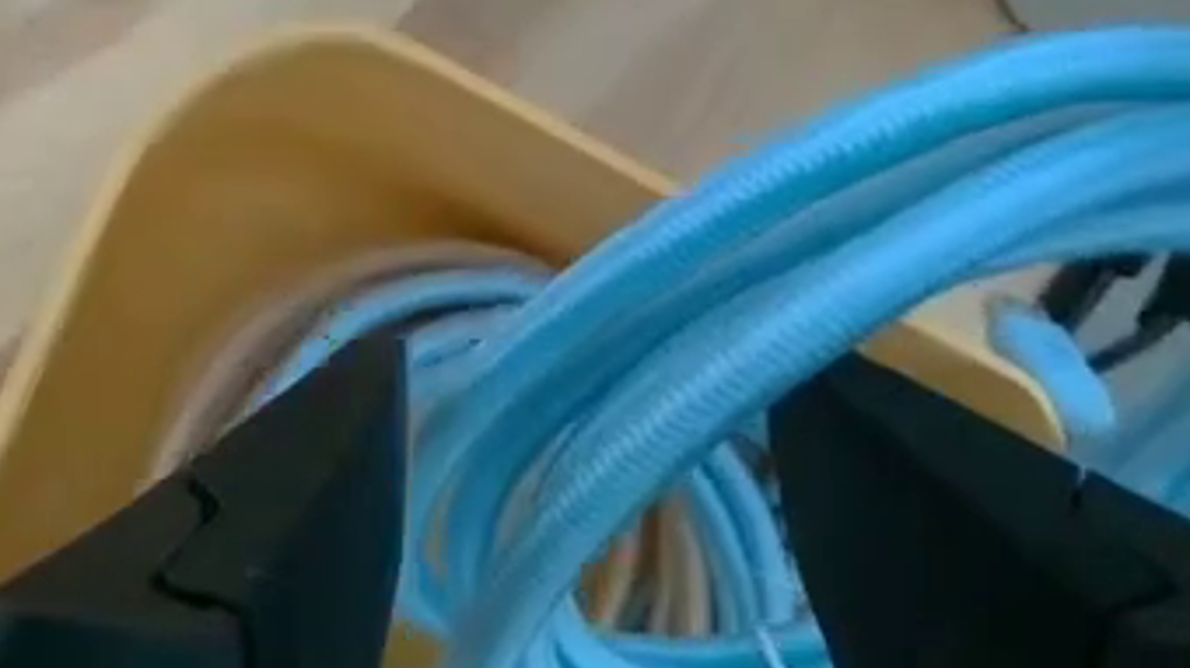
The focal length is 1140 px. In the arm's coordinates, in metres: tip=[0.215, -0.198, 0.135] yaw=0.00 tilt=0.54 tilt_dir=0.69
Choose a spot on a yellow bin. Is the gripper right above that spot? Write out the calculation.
Yellow bin: pixel (341, 152)
Where the gripper would land: (583, 366)
Gap right in the picture: about 0.013 m (as if seen from straight overhead; perspective puts the point's pixel left of the landing spot)
Gap up in the picture: about 0.020 m
Picture right, in the arm's axes = (cos(yaw), sin(yaw)) = (cos(0.00), sin(0.00)) = (1.000, 0.000)
Picture up, in the arm's axes = (-sin(yaw), cos(yaw)) = (0.000, 1.000)
Move = gap right * picture right + gap up * picture up = 0.013 * (1.000, 0.000) + 0.020 * (0.000, 1.000) = (0.013, 0.020) m
New position = tip + move = (0.215, -0.198) + (0.013, 0.020) = (0.228, -0.178) m
Length of the move = sqrt(0.013^2 + 0.020^2) = 0.024 m
Lined up (within 0.02 m)? 0.024 >= 0.02, so no
